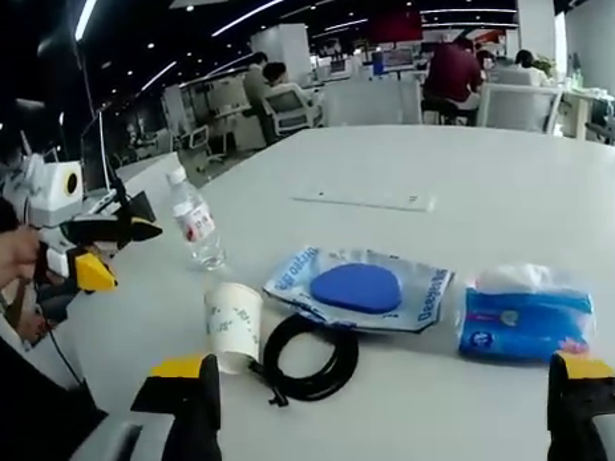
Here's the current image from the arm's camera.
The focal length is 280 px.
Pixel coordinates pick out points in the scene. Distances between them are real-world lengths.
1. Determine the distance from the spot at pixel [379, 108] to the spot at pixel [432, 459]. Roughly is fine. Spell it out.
One hundred thirty-eight centimetres
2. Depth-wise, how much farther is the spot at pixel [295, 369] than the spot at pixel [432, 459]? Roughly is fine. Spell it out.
Twelve centimetres
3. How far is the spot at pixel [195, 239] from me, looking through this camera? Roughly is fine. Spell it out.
Forty-four centimetres
